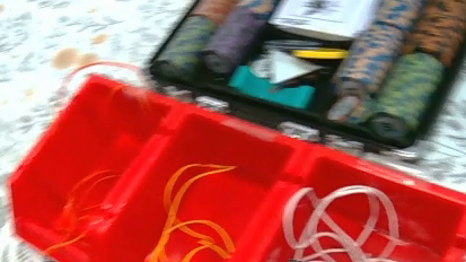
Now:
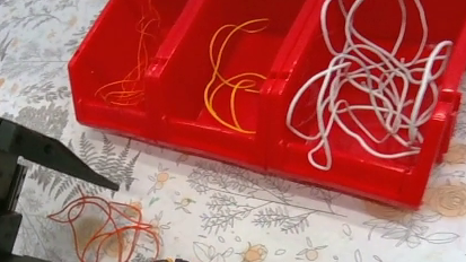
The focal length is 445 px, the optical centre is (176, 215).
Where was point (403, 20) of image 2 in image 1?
[373, 216]
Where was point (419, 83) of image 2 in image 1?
out of view
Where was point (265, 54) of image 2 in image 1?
[227, 200]
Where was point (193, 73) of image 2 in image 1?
[145, 220]
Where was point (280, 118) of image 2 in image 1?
out of view
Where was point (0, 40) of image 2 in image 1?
out of view
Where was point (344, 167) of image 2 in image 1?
out of view
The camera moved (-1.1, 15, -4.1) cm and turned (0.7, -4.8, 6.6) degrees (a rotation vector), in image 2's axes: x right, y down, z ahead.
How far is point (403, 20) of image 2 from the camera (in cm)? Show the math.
Same point in image 1: (373, 216)
Lens distortion: small
With the camera's turn undone = (373, 216) rotated by (-0.7, 4.8, -6.6) degrees = (418, 196)
Disparity in y = 196 − 20 = 176 px
Pixels from centre = 196 − 215 = -19 px
Depth = (focal length × move down − pixels from centre × move ahead) ÷ disparity = (445 × 15 − (-19) × (-4.1)) ÷ 176 = (6675 − 77.9) ÷ 176 = 6597.1 ÷ 176 = 37.5 cm
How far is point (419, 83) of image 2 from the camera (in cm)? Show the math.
Same point in image 1: out of view, so can't triangulate
Depth ≈ 35.1 cm
